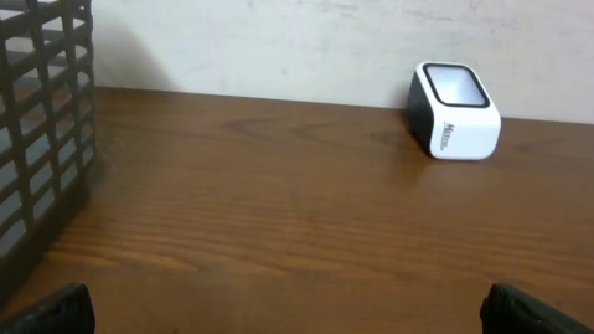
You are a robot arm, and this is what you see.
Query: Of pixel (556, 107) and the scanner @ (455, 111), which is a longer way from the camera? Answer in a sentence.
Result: Given pixel (556, 107) and the scanner @ (455, 111), the farther one from the lens is pixel (556, 107).
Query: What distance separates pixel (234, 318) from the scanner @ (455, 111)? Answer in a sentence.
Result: The Euclidean distance from pixel (234, 318) to the scanner @ (455, 111) measures 35.1 cm.
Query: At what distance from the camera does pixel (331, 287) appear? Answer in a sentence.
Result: The camera depth at pixel (331, 287) is 31.8 cm.
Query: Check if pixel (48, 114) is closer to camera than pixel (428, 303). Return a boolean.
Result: true
